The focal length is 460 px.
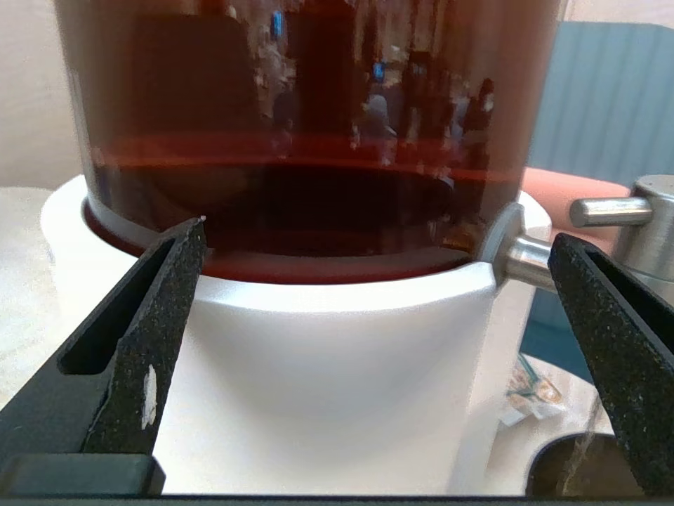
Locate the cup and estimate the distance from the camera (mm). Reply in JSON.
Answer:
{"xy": [566, 474], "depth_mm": 184}

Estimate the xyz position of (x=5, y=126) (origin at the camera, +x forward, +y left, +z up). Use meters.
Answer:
(0.885, 0.645, 0.246)

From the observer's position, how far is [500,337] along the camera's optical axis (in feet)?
0.60

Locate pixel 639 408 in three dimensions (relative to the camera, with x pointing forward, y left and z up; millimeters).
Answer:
(88, -59, -30)

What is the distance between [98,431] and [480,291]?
121mm

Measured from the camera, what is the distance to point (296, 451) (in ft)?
0.52

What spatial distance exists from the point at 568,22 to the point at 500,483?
93.9cm

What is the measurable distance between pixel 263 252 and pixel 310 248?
1.6 cm

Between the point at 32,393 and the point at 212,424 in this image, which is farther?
the point at 212,424

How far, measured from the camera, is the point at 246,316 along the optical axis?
0.14 meters

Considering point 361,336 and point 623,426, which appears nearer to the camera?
point 623,426

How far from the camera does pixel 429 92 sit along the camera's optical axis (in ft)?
0.45

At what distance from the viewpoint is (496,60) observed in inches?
5.65

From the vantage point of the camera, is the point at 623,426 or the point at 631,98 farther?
the point at 631,98

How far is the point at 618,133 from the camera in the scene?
3.088 feet

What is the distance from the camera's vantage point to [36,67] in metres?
0.90

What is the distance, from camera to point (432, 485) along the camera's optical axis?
186 millimetres

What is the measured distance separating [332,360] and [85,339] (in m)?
0.07
